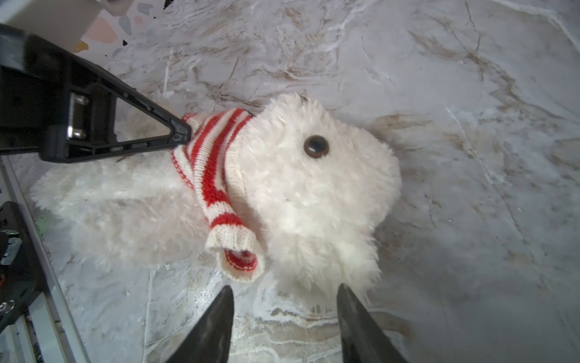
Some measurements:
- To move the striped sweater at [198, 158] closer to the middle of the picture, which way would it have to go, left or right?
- right
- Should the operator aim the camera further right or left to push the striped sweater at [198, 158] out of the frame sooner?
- right
